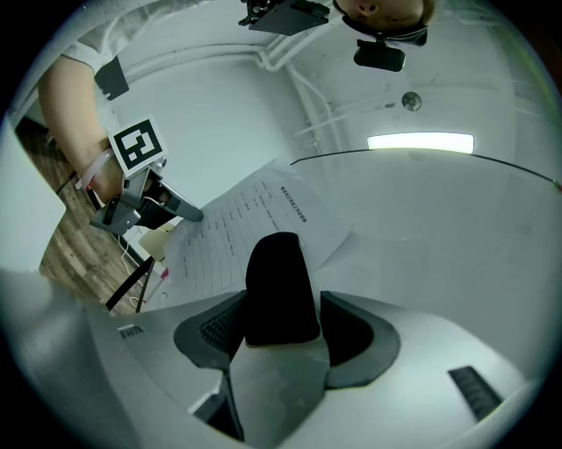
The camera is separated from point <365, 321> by 44mm.
